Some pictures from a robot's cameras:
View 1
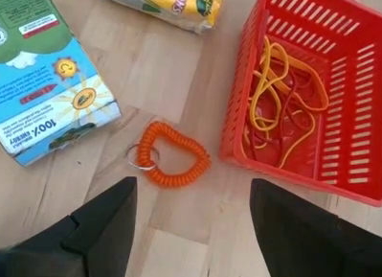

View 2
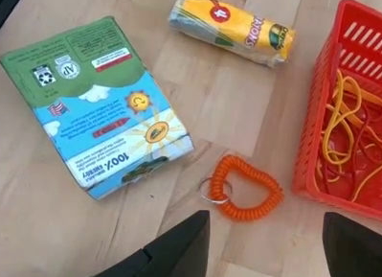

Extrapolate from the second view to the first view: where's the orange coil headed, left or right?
left
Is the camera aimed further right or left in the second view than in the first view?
left
